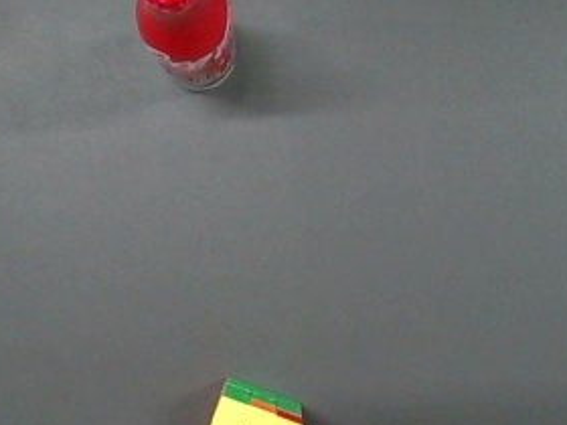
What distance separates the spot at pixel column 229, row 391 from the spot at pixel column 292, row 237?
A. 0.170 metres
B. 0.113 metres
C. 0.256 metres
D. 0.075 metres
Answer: B.
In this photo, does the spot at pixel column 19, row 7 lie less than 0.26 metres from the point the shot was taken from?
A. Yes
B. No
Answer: B.
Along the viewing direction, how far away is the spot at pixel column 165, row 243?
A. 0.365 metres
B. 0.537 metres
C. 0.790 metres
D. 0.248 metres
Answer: B.
